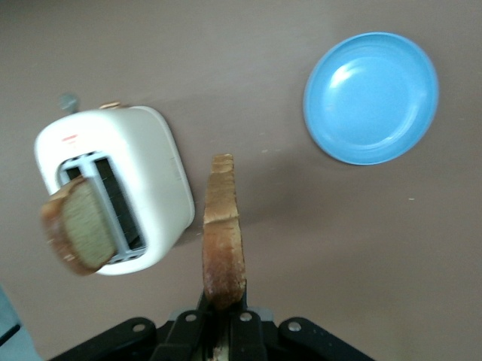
To hide the bread slice at 74,219, which half of the photo should you cover, the left or right?
=> left
If the bread slice at 74,219 and the plate at 370,101 were each packed in a box cut exactly to size, which box would the plate at 370,101 go into, the bigger box or the smaller box?
=> the bigger box
Which of the bread slice at 74,219 or the plate at 370,101 would need the larger backdrop to be photographed in full?
=> the plate
